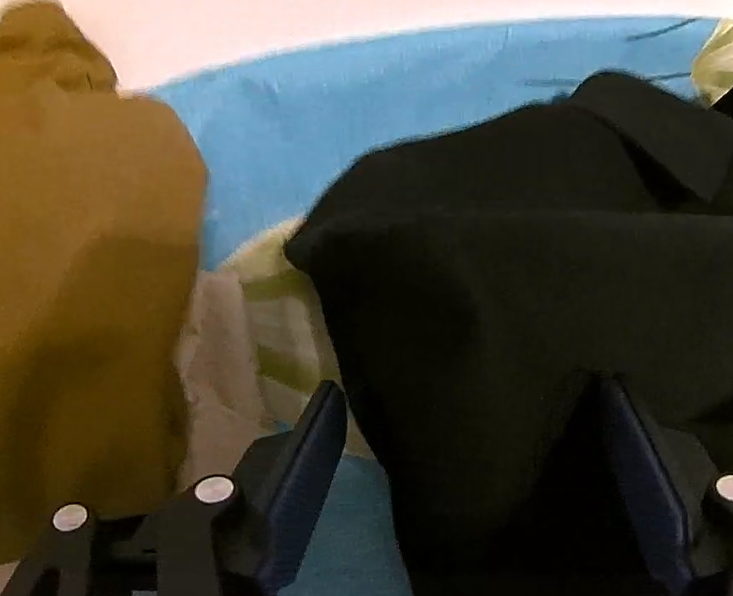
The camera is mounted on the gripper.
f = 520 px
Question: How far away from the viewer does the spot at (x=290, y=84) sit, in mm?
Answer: 272 mm

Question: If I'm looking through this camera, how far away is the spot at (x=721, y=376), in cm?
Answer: 11.7 cm

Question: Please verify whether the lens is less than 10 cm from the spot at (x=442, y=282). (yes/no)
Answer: no

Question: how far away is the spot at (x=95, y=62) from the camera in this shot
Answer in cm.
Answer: 23.1 cm

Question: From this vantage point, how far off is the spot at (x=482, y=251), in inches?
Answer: 5.1 in

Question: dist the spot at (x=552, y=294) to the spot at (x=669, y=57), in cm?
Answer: 26.9 cm

